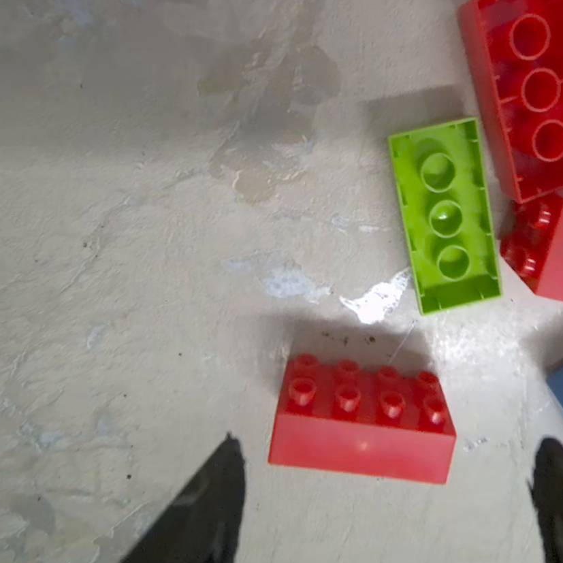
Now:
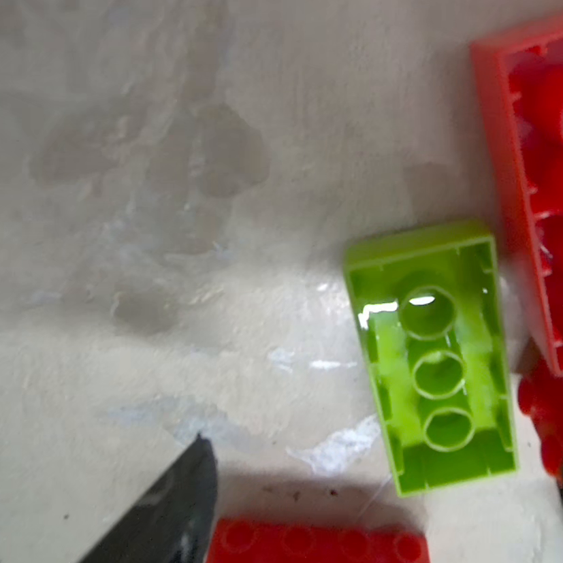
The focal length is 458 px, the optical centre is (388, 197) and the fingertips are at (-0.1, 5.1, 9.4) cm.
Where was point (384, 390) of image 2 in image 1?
[411, 232]
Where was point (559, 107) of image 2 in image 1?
[508, 31]
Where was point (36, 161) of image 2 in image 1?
[201, 79]
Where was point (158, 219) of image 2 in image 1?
[270, 119]
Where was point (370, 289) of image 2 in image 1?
[401, 153]
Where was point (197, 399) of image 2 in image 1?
[282, 255]
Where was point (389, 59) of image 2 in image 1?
[412, 19]
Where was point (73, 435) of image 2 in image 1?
[195, 282]
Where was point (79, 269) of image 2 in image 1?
[217, 153]
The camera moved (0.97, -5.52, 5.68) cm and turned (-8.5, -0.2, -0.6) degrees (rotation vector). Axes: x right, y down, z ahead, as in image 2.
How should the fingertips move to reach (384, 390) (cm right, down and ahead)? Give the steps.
Same point in image 1: (411, 232)
Lens distortion: small
With the camera's turn undone = (411, 232) rotated by (8.5, 0.2, 0.6) degrees = (413, 164)
Disparity in y = 164 - 390 = -226 px
Pixels from centre = 164 - 197 = -33 px
Depth = (focal length * move down - pixels from centre * move ahead) / disparity = (458 * (-5.52) - (-33) * 5.68) / (-226) = (-2528.16 - (-187.44)) / (-226) = -2340.72 / (-226) = 10.4 cm
Right of the camera: about -0.1 cm
Down from the camera: about 4.1 cm
Offset = (right, down, depth) - fingertips = (-0.1, 4.1, 10.4) - (-0.1, 5.1, 9.4) = (0.0, -1.0, 1.0) cm
Between the fingers? maybe
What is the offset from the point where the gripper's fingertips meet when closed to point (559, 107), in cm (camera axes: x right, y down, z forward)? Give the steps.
Same point in image 1: (508, 31)
Lens distortion: small, but non-square pixels can throw off triangulation
Depth by eye: about 7.8 cm
Right of the camera = (x - centre x) * depth / focal length = (559 - 388) * 7.8 / 458 = 2.9 cm
Down from the camera = (y - centre y) * depth / focal length = (107 - 197) * 7.8 / 458 = -1.5 cm
Offset = (right, down, depth) - fingertips = (2.9, -1.5, 7.8) - (-0.1, 5.1, 9.4) = (3.0, -6.6, -1.6) cm
Between the fingers? no
